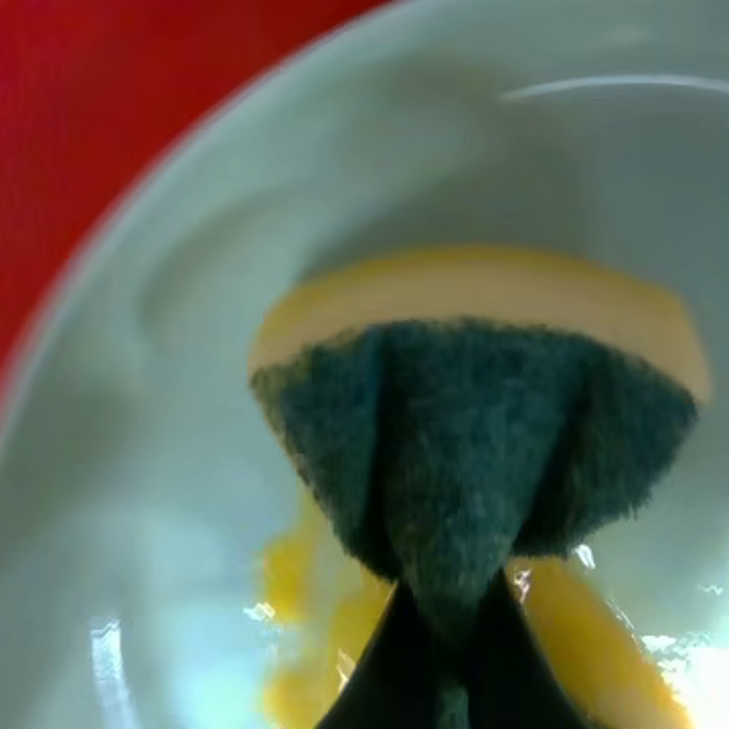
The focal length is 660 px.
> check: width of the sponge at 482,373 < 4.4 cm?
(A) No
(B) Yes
A
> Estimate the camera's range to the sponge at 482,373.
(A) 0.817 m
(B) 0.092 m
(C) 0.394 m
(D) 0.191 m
B
